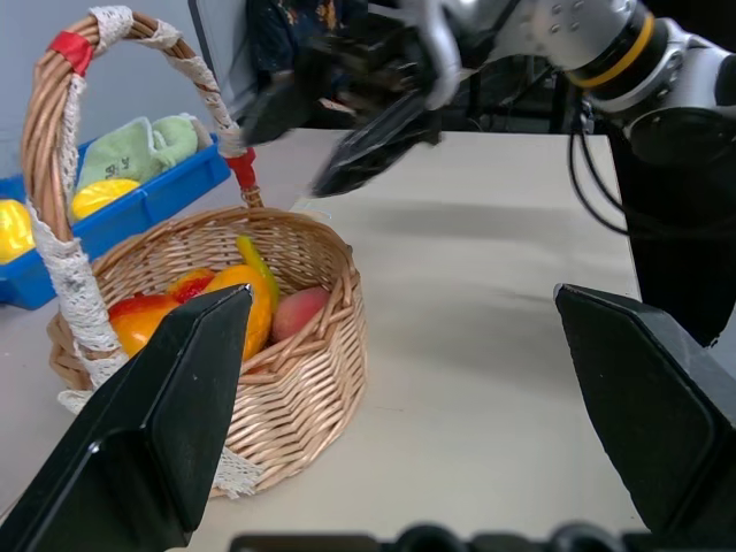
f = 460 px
What is the depth separation between pixel [608, 48] and pixel [575, 240], the farther of the two? Use meters. 0.193 meters
Find which of pixel [305, 403] and pixel [582, 292] lies farther from the camera. Pixel [305, 403]
Camera-to-pixel [262, 307] range? Use meters. 0.319 meters
Give an estimate of the distance between pixel [262, 307] and pixel [305, 403]. Use meters. 0.086 meters
